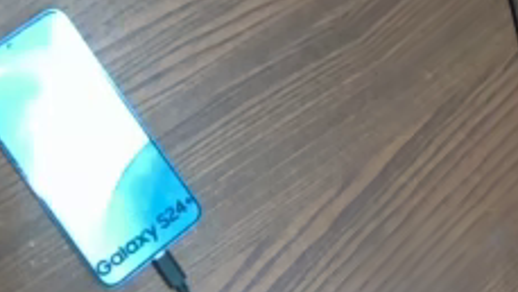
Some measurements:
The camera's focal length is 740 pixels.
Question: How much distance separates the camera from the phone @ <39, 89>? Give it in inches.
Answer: The depth is 17.4 in.

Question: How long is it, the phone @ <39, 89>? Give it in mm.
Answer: Somewhere around 158 mm.

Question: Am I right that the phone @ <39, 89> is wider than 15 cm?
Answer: No.

